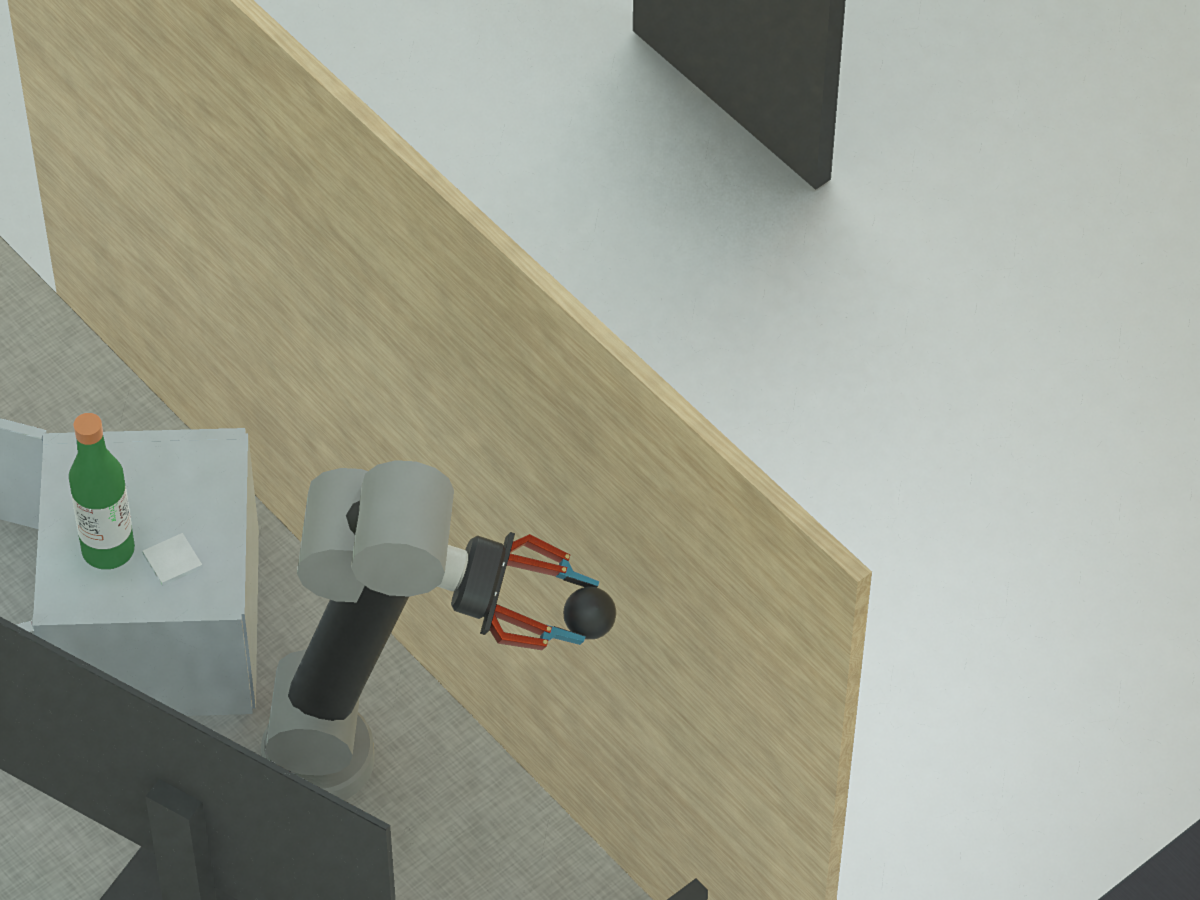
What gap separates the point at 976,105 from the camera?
5863mm

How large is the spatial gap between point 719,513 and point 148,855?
0.77m

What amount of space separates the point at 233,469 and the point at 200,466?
0.124ft

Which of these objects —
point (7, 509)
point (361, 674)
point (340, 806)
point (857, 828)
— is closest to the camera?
point (340, 806)

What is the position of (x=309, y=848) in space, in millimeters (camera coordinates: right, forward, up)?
(-299, 4050, -410)

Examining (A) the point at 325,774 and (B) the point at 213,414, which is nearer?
(A) the point at 325,774

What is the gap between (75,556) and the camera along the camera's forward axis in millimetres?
4399

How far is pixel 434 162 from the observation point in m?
5.79

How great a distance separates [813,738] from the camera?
4.29 m

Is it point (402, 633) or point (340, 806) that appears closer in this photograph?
point (340, 806)

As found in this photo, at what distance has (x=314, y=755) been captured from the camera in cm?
436.0

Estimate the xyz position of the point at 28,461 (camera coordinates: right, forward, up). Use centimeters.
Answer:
(-65.9, 454.2, -1.3)

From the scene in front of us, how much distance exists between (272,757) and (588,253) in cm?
150.2

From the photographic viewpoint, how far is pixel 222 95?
15.202 ft

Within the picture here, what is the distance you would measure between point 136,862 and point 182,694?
207 millimetres

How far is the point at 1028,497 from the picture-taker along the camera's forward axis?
543.6cm

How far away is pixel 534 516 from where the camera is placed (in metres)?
4.57

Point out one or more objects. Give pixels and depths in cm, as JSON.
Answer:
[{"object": "ball", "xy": [589, 612], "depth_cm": 416.2}]
